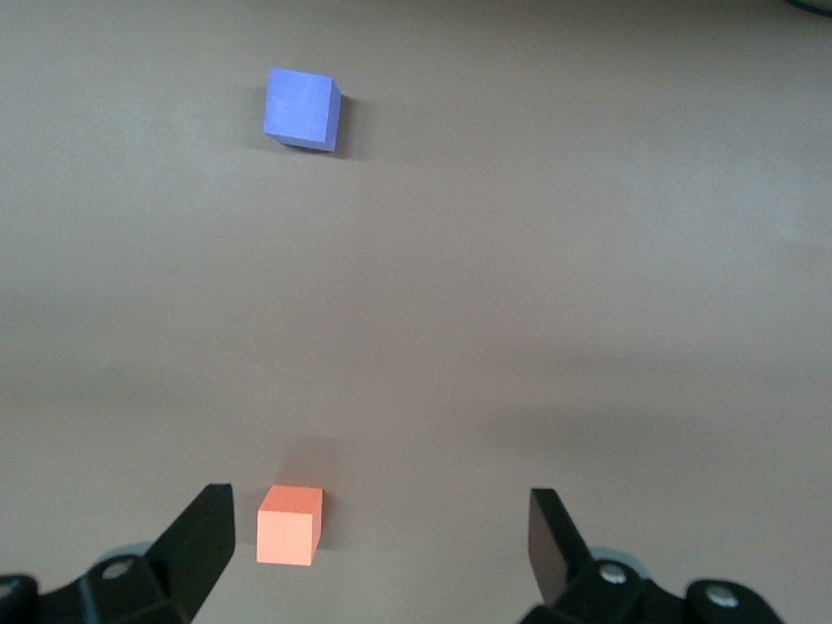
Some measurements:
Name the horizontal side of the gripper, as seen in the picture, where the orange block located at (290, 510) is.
left
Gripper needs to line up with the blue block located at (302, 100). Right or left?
left
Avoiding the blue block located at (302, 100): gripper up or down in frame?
down
